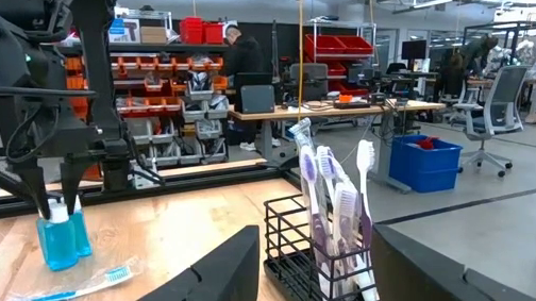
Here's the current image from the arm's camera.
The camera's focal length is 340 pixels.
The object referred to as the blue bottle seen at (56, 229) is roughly 10 cm long.
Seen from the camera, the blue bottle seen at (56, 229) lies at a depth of 44 cm.
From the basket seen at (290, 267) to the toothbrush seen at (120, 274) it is 22 cm.
